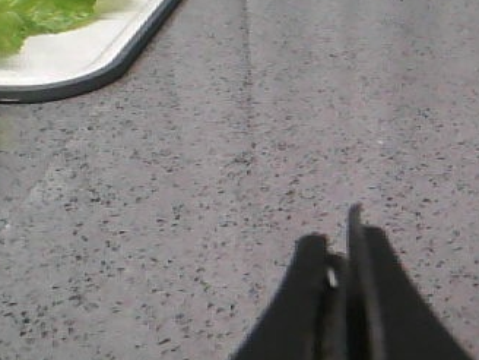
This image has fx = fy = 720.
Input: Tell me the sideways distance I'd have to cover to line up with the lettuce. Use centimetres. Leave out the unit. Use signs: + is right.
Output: -20.1
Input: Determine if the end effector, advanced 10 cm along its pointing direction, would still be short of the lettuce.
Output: yes
